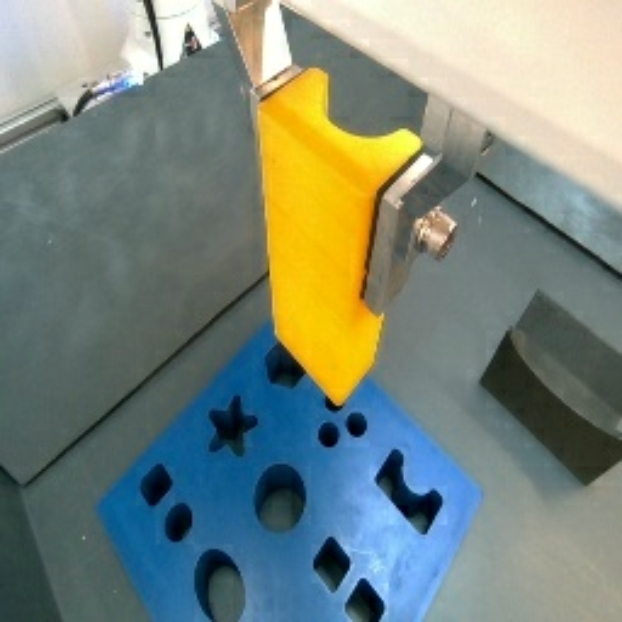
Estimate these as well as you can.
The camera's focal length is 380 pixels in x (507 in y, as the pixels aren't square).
Measure the straight-line distance from pixel (190, 484) to the blue board @ (341, 499).
[A] 27 cm
[B] 6 cm
[C] 13 cm
[D] 3 cm

[C] 13 cm

Camera distance of the blue board @ (341, 499)?
[A] 32 cm
[B] 104 cm
[C] 57 cm

[A] 32 cm

Which of these two is further from the camera: pixel (324, 334), pixel (190, 484)?
[A] pixel (190, 484)
[B] pixel (324, 334)

[A] pixel (190, 484)

I'm trying to tell which is farther from the camera, pixel (360, 499) or pixel (176, 399).
[A] pixel (360, 499)
[B] pixel (176, 399)

[B] pixel (176, 399)

which is nearer, pixel (205, 535) or pixel (397, 93)
[A] pixel (397, 93)
[B] pixel (205, 535)

[B] pixel (205, 535)

I want to know how far pixel (224, 142) is from the camera.
[A] 22 cm
[B] 11 cm
[C] 45 cm

[C] 45 cm

